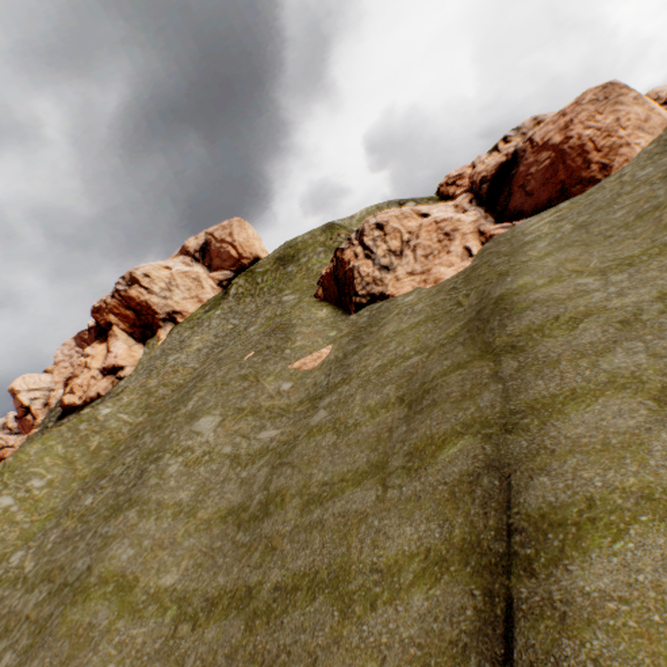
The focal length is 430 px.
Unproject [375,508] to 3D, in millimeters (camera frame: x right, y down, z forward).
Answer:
(982, 4188, 10346)

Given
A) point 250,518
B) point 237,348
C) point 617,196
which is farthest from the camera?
point 237,348

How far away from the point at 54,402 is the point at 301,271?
136 ft

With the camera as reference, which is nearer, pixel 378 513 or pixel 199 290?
pixel 378 513

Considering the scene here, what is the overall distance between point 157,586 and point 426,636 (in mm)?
10394

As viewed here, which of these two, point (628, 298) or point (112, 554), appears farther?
point (112, 554)

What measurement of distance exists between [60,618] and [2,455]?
5138 cm

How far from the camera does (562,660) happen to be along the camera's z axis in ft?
16.0

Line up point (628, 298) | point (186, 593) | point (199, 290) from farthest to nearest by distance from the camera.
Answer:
1. point (199, 290)
2. point (186, 593)
3. point (628, 298)

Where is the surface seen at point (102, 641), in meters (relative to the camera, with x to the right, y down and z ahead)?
(-6.77, 9.02, 12.24)

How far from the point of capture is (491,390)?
36.5 feet

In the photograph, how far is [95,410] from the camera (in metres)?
34.3

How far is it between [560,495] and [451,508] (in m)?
2.26

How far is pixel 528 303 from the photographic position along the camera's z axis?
13.5 m

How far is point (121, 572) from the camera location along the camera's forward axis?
14.8 meters

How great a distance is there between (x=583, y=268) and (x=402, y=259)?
1680cm

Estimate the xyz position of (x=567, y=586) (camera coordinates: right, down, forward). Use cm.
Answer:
(300, 326, 565)

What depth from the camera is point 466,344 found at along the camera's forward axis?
14618 millimetres

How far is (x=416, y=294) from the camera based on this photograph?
82.3 ft

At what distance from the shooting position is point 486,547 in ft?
23.8

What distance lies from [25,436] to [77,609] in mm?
54177

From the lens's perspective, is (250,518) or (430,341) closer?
(250,518)

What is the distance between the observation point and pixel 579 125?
942 inches
